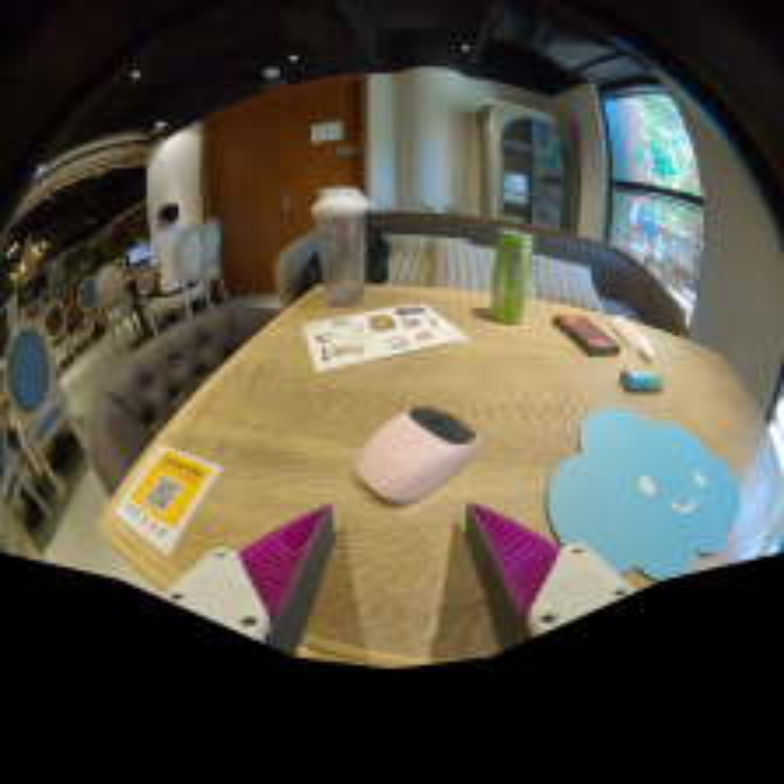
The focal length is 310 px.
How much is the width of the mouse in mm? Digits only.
59
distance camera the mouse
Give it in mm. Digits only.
221
